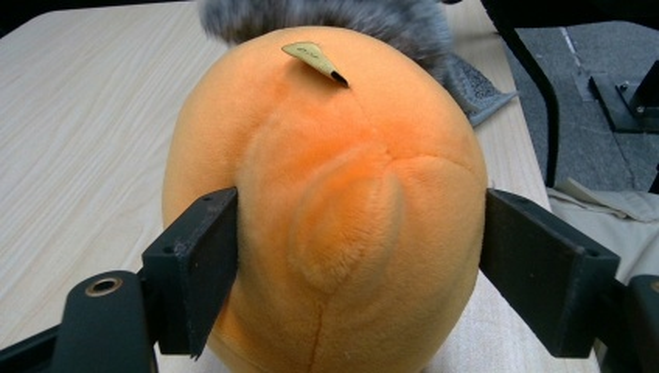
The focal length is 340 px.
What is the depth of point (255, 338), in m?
0.084
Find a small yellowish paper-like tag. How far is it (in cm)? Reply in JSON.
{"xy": [305, 50], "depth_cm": 8.1}
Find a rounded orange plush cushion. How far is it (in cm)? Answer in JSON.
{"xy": [350, 162], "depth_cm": 7.4}
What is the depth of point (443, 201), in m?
0.076
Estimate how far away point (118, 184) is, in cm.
22.8
